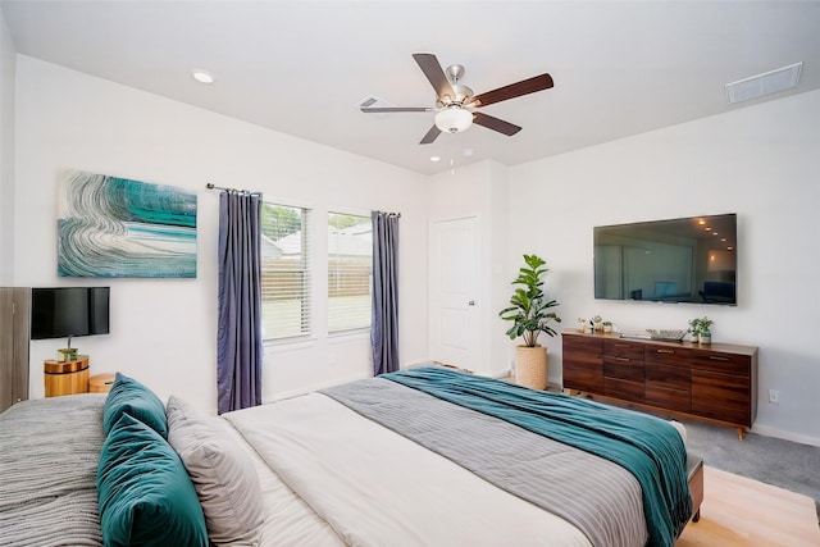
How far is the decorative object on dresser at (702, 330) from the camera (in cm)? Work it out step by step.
Endpoints: (702, 316), (702, 344)
Actual span ≈ 25.1 cm
Apparent span = 344 − 316 = 28 px
Focal length ≈ 370 px
Distance from the camera = focal length × actual span / apparent span = 370 × 25.1 / 28 = 331.7 cm
